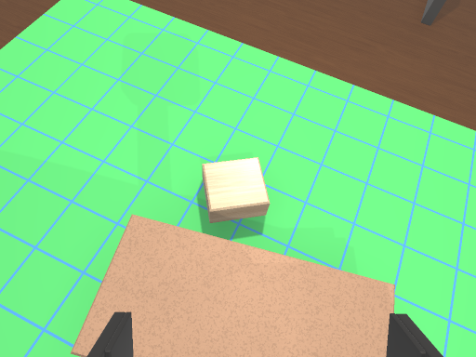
how should the end effector move to reach the block @ (234, 190), relative to itself
I need it in cm. Just the number. Positive means left and down and forward.
(1.0, -4.2, 8.2)
Lateral offset, tool tip to the box @ (233, 300)? I need it in cm. Just the number. Count left as positive.
1.0
How far does the arm still need to advance before the fingertips are even with the box @ (233, 300)? I need it in cm. Just the number.
2.1
How much up or down, in gripper terms, separates the jaws' aim from pixel (197, 199)? I need it in cm. Just the number. Positive means down.
-3.3
Give the up/down error between the gripper's forward axis and the box @ (233, 300), measured in the wrist camera view. I need it in cm. Just the number. Use signs: + is down.
-0.4
Shift the hand to face pixel (199, 240): how much over and up or down? I need it in cm. Just the number. Use signs: + is left and down.
(2.7, -2.7)
left or right for pixel (142, 323)
left
